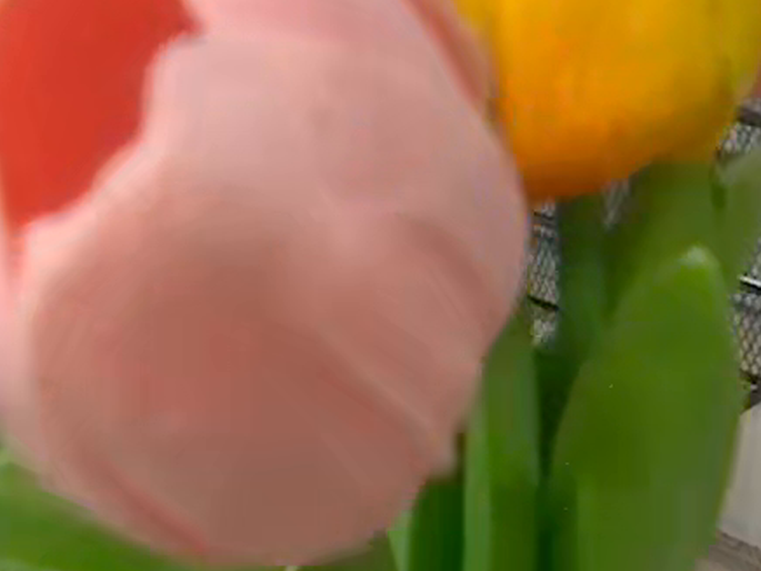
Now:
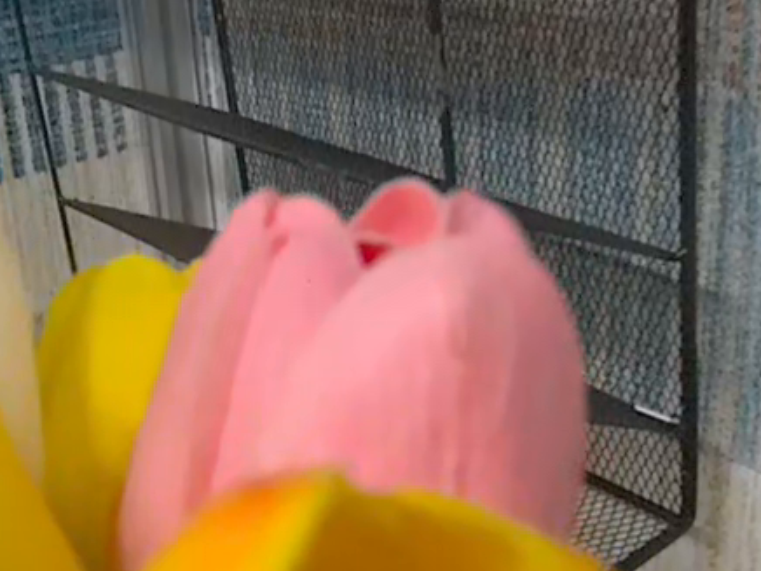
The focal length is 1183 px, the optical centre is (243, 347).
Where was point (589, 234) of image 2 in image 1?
hidden
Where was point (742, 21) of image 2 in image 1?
out of view
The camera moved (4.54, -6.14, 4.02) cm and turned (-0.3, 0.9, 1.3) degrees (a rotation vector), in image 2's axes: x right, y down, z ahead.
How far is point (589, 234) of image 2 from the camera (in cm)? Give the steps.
Match in image 1: hidden, so can't triangulate
Depth ≈ 52.1 cm
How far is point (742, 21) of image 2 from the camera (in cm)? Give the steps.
Match in image 1: out of view, so can't triangulate
Depth ≈ 44.9 cm
